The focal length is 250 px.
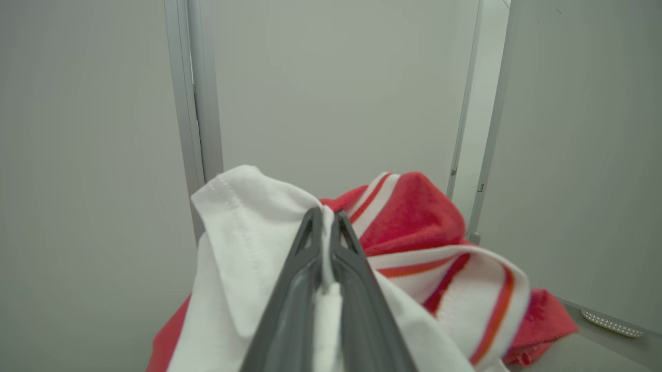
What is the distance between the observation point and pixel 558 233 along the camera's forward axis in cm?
84.9

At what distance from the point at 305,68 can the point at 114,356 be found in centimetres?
66.5

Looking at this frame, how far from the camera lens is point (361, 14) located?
60.5 cm

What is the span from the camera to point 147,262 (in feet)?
1.463

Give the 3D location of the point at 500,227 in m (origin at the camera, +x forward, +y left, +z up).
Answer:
(1.021, -0.689, -0.186)

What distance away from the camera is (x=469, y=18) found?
909 millimetres

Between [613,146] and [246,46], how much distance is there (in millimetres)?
975

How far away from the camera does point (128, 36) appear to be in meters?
0.357

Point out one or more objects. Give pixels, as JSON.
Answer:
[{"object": "red-and-white striped garment", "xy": [413, 221]}]

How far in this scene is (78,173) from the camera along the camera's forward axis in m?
0.356

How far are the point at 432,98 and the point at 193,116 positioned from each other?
2.546ft

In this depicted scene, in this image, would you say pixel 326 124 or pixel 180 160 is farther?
pixel 326 124

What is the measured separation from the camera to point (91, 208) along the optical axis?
376mm

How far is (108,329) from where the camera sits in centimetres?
42.4

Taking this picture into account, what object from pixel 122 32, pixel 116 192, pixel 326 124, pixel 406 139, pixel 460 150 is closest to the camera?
pixel 122 32

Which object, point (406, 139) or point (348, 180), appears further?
point (406, 139)

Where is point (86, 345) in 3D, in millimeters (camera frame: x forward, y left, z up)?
(405, 407, -275)

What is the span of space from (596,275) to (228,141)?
115.1 centimetres
